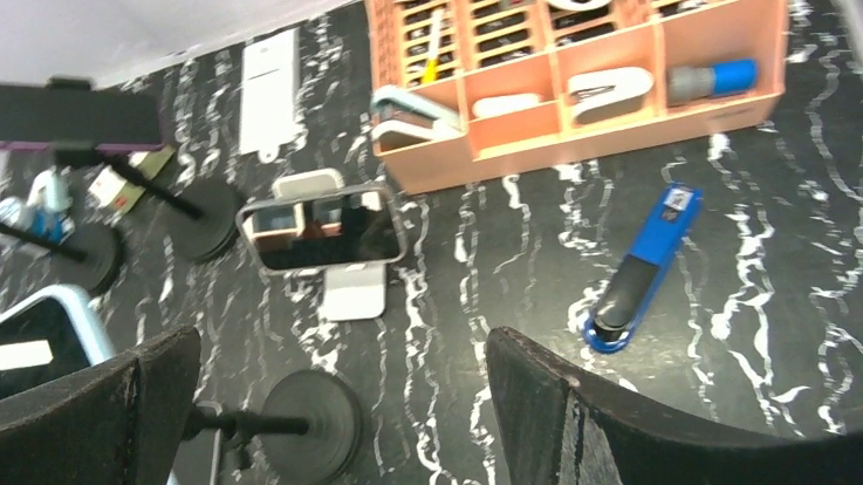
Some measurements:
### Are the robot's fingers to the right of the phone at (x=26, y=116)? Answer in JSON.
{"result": true}

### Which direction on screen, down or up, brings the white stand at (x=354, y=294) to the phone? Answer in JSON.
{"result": "up"}

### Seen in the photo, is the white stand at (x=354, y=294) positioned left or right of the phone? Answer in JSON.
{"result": "right"}

